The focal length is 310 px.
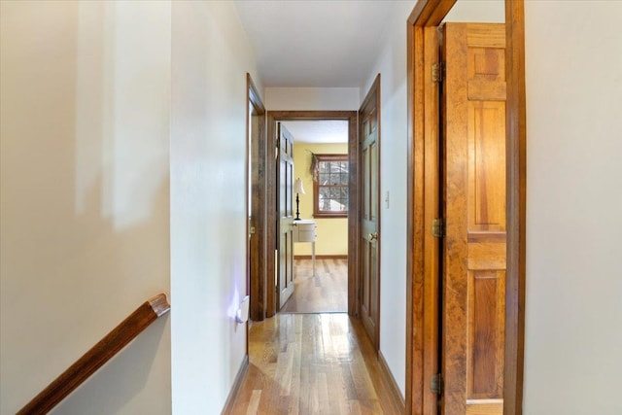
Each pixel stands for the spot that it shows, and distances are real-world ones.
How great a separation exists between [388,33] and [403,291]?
167cm

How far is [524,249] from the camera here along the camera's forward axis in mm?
784

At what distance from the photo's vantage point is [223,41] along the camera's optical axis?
1674mm

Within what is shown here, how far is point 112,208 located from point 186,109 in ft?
1.41

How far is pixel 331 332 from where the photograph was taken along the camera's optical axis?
9.40 ft

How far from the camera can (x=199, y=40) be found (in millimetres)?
1295

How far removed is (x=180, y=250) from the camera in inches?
43.0

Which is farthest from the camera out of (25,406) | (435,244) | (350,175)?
(350,175)

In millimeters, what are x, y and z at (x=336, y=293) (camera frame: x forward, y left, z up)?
(4129, -342, -1135)

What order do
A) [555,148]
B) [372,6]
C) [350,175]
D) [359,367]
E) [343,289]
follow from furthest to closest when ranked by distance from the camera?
[343,289] > [350,175] > [359,367] > [372,6] > [555,148]

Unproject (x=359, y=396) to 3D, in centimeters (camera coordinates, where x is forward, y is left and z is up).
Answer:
(192, -30, -117)

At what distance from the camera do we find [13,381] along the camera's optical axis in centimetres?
108

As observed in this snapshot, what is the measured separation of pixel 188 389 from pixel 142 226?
0.64 m

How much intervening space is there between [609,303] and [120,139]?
1314mm

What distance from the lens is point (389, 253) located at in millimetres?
2082

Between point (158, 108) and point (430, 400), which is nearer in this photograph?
point (158, 108)

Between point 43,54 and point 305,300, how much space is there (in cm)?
332

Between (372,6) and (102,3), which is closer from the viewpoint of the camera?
(102,3)

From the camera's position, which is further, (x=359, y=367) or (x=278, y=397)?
(x=359, y=367)

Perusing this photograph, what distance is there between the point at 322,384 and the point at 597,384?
173 centimetres

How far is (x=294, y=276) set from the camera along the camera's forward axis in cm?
502

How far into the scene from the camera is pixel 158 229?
39.6 inches

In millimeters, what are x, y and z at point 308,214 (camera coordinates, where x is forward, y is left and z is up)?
(6332, 49, -139)
